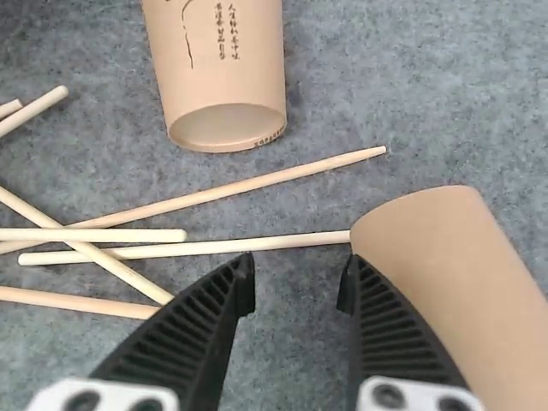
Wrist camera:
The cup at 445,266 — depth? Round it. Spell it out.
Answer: Twelve centimetres.
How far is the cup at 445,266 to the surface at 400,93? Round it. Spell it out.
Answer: Twelve centimetres.
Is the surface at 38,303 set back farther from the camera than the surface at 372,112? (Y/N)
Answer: N.
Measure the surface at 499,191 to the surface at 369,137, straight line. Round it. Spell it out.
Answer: Seven centimetres.
